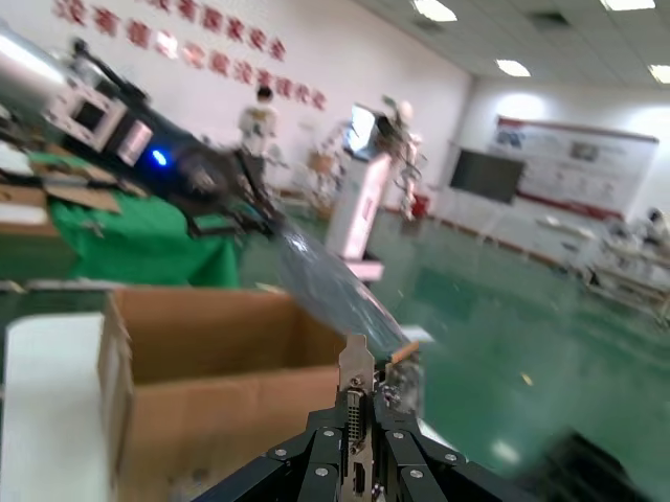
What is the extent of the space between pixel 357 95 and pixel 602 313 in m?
4.964

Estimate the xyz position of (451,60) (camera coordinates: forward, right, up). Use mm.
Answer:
(7722, 2169, 3674)

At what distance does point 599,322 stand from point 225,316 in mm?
5159

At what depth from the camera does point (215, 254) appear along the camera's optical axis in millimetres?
1621

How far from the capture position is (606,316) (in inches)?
197.46

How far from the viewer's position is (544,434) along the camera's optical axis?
7.179 feet

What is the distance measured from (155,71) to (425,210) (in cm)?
531.0

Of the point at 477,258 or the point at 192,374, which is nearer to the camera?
the point at 192,374

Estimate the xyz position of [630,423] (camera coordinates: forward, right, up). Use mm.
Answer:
(2587, 1873, -1082)

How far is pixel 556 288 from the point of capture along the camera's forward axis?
18.817 feet

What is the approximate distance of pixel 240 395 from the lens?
45.2 cm

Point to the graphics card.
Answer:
(356, 386)

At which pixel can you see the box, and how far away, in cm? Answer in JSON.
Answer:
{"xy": [210, 366], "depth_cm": 69.0}

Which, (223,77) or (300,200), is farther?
(300,200)

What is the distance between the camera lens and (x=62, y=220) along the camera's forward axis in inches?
49.46

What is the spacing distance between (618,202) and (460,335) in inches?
184.26

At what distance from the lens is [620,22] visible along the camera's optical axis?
5.049 meters

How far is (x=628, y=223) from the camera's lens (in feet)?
19.993
